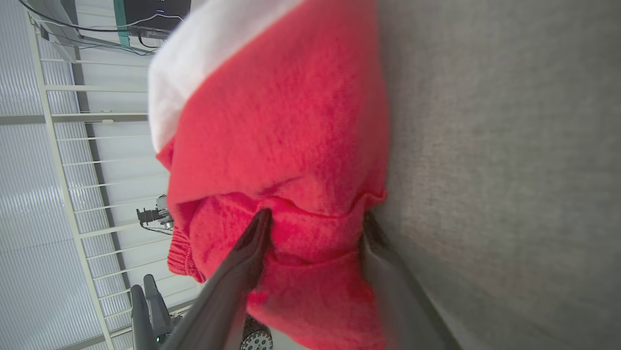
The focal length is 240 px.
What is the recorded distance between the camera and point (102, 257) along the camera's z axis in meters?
1.703

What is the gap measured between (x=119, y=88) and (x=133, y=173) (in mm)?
604

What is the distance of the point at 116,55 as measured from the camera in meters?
1.582

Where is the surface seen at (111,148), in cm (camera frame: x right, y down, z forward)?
(-142.7, -32.8, 167.8)

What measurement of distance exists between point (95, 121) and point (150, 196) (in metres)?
0.624

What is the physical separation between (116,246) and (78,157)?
684mm

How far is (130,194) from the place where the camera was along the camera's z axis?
1.796m

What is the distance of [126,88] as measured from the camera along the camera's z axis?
5.438ft

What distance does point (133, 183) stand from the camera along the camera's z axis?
1.793 meters

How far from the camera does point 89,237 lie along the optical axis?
1661 mm

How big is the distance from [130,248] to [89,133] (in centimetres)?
87.4

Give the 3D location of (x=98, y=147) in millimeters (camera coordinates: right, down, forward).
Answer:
(-1487, -331, 1633)

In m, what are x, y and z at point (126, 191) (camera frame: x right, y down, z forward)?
(-1.392, -0.023, 1.778)

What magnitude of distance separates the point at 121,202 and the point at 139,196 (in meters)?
0.127

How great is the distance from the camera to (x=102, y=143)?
164.1cm

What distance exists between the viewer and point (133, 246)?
183.8 cm

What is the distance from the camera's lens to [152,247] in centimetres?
190.5
